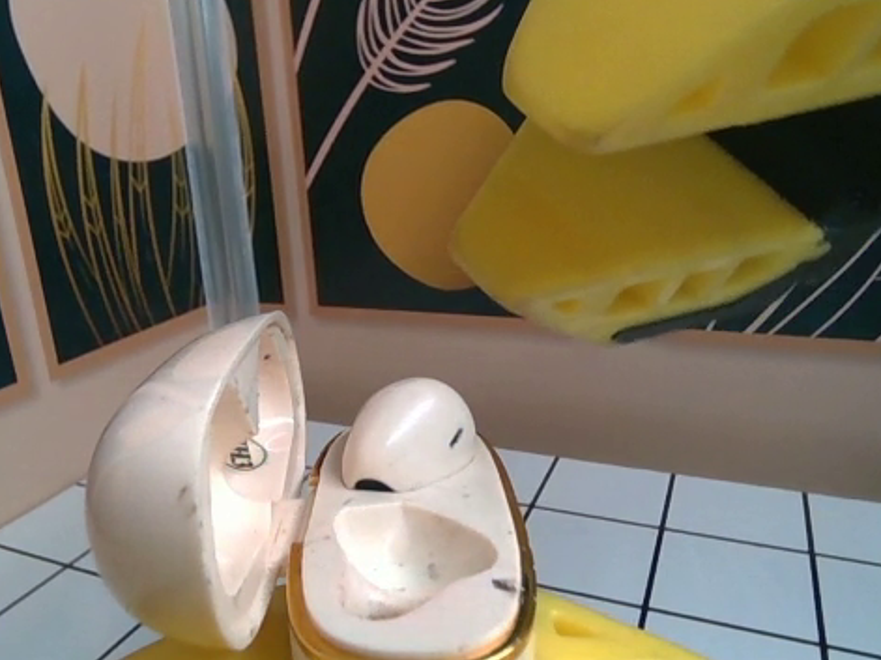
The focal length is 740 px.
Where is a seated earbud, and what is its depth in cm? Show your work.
Position in the image: (414, 436)
Opposite edges: (348, 434), (476, 434)
Apparent span = 476 - 348 = 128 px
Actual span ≈ 1.5 cm
Depth = focal length × actual span / apparent span = 740 × 1.5 / 128 = 8.7 cm
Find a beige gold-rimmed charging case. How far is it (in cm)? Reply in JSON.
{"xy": [401, 539], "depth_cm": 7.3}
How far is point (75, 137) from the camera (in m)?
0.646
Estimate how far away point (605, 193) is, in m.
0.120
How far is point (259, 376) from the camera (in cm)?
9.2
